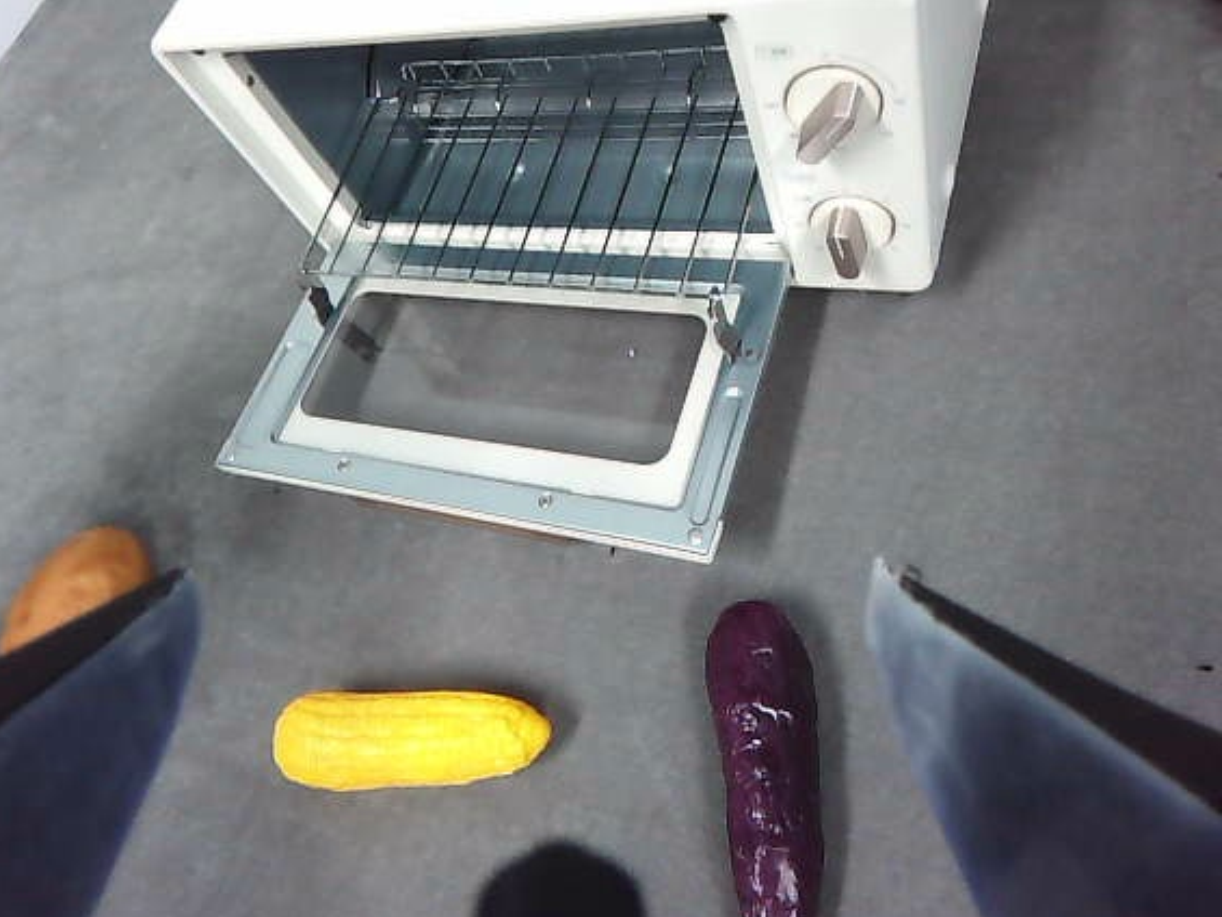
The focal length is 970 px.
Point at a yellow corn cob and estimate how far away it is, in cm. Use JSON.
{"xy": [422, 738], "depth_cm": 43.2}
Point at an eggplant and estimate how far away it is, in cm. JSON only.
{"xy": [758, 667], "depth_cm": 39.7}
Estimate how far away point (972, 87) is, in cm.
55.0
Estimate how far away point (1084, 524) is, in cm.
41.8
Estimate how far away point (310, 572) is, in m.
0.544
